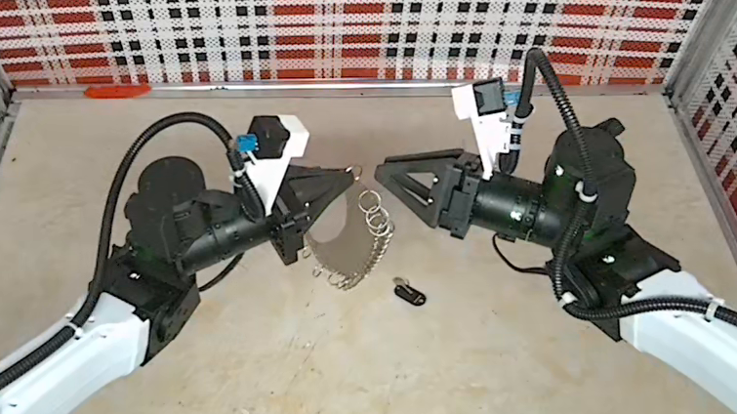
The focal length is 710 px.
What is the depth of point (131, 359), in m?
0.591
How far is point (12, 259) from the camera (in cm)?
105.8
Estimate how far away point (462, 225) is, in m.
0.659
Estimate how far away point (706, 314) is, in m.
0.536
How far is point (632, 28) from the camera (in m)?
1.202
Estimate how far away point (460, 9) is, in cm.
118.9
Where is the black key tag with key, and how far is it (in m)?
(404, 289), 0.990 m
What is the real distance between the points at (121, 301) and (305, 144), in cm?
20.9
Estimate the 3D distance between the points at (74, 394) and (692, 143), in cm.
109.9
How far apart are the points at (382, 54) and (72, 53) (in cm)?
54.3
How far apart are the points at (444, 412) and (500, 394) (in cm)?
7.4
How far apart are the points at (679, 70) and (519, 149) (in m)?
0.718
